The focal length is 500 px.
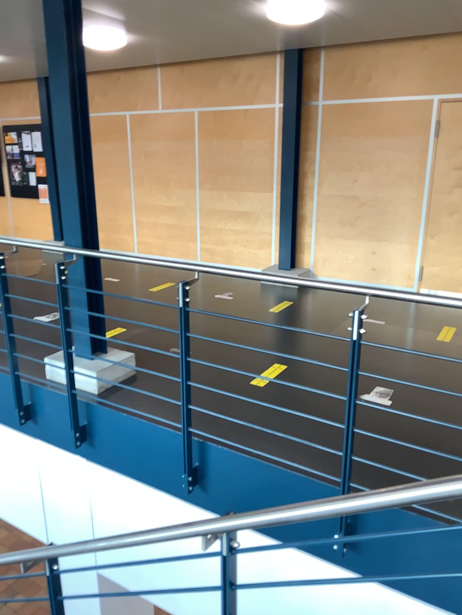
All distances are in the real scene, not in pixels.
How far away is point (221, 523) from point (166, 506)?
1.87 metres

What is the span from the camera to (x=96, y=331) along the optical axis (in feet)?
10.7

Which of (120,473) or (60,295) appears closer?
(60,295)

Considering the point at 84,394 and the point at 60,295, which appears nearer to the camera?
the point at 60,295

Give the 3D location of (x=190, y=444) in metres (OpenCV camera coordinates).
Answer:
(-0.23, 0.82, 2.89)

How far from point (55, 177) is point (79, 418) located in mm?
1575

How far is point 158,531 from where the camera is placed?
4.97 feet

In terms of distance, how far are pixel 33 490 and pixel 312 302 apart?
2830 mm

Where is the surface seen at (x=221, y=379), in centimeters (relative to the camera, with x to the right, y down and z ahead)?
(-6, 54, 345)

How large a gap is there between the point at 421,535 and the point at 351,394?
26.9 inches

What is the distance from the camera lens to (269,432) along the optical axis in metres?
2.81

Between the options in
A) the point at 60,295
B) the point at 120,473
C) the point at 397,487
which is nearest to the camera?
the point at 397,487

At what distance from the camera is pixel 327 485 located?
8.11 ft

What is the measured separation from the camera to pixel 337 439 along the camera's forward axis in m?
2.72

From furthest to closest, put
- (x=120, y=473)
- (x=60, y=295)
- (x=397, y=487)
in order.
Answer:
(x=120, y=473) → (x=60, y=295) → (x=397, y=487)

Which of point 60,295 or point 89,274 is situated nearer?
point 60,295

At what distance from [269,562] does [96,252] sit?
1.92 meters

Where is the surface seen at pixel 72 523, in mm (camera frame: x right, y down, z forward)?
(-1138, 1611, 3641)

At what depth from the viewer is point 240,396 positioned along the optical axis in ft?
10.5

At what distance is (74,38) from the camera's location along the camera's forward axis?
3.03 meters

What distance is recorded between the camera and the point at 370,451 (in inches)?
99.9

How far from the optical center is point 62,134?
3.15m

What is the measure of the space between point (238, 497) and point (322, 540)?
48 cm
